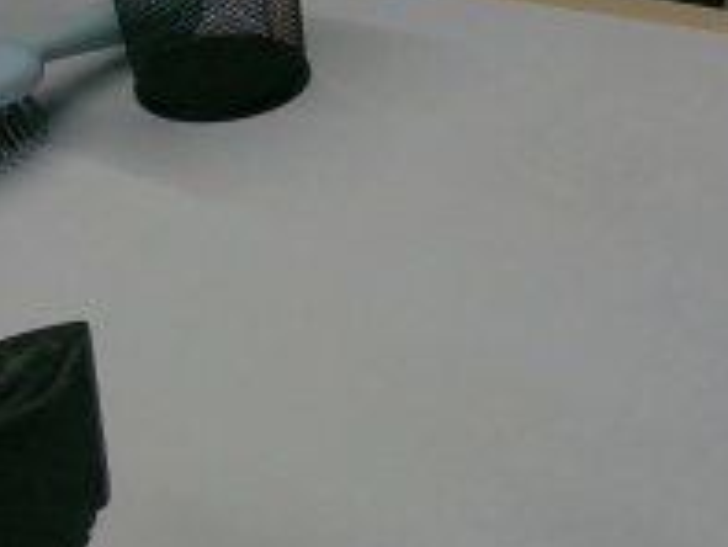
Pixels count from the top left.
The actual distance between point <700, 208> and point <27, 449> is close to 26.8 centimeters.
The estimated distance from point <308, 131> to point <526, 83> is 10.6 centimeters.
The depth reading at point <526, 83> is 37.4 centimeters.
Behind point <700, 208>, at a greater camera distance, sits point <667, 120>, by 5.2 centimeters.
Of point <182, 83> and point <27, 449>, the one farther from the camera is point <182, 83>.
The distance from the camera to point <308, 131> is 35.2 centimeters.
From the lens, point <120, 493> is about 20.9 centimeters away.
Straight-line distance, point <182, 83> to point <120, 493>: 20.1 centimeters.
